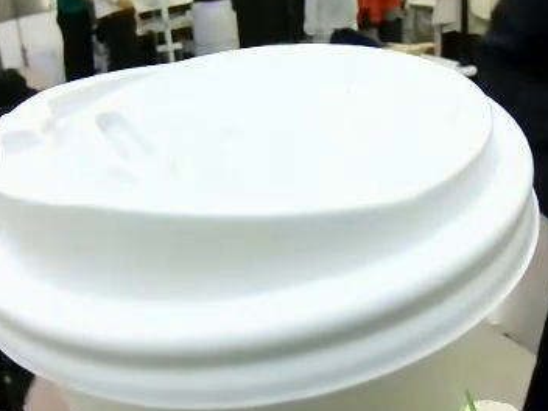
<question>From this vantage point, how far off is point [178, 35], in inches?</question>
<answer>204.7 in.</answer>
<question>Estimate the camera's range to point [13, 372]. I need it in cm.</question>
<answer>It's roughly 41.6 cm from the lens.</answer>
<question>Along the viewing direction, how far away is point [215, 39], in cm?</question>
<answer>That's 426.8 cm.</answer>
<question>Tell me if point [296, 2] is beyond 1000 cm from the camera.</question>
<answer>No</answer>
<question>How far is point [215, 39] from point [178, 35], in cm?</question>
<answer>I get 109.2 cm.</answer>
